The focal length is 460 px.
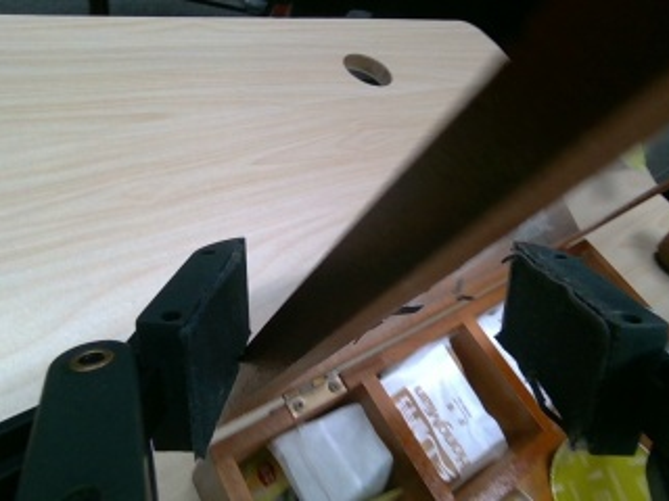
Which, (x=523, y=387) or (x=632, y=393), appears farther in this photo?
(x=523, y=387)

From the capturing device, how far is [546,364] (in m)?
0.082

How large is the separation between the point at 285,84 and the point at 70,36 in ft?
0.504

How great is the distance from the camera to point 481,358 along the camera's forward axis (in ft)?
0.683

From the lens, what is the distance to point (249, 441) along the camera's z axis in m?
0.153

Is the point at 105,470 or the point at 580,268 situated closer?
the point at 105,470

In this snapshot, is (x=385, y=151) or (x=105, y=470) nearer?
(x=105, y=470)

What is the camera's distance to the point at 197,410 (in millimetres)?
73

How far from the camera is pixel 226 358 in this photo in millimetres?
86

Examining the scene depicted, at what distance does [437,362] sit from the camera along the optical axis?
0.210 m

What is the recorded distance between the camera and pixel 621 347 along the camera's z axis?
66 mm

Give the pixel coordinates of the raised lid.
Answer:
[481,178]

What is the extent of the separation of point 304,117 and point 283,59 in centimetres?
7.5

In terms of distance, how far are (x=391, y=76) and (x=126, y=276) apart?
1.048 feet

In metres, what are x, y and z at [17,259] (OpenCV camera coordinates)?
(-0.148, 0.004, 0.212)

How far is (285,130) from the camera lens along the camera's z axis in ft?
1.092

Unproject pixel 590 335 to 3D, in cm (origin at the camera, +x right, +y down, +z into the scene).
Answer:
(4.0, 1.3, 7.1)

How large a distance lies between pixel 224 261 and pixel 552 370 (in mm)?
63
